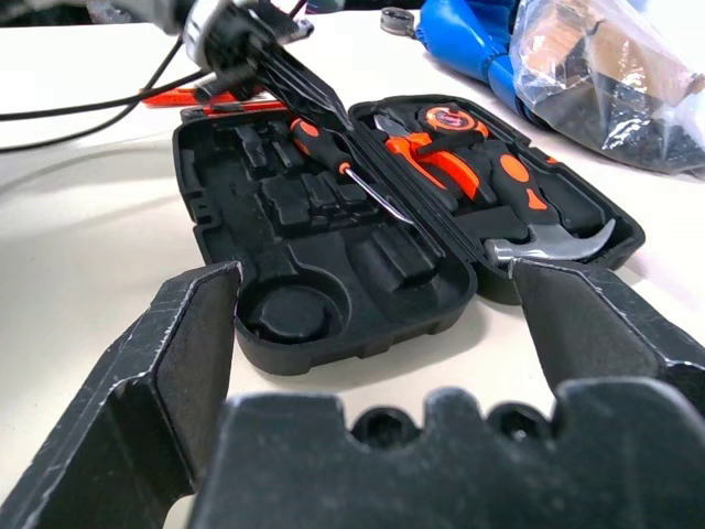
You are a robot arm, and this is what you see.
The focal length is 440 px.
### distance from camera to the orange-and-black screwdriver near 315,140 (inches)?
13.9

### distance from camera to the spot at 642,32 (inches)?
16.8

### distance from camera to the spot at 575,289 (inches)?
2.9

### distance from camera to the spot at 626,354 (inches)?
2.5

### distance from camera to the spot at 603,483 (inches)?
1.5

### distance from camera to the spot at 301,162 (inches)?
13.6

